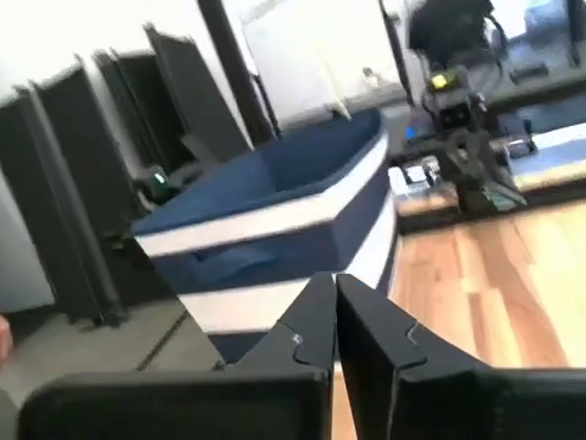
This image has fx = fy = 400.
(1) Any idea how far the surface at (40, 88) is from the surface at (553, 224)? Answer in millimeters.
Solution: Somewhere around 2830 mm.
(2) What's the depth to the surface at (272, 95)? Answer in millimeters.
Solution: The depth is 3426 mm.
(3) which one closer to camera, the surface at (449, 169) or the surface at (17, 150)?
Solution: Closer: the surface at (449, 169)
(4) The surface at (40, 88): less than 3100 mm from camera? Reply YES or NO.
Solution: YES
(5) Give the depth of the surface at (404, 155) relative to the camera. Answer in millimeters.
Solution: Roughly 583 mm.
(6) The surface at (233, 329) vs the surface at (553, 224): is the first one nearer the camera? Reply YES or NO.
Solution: YES
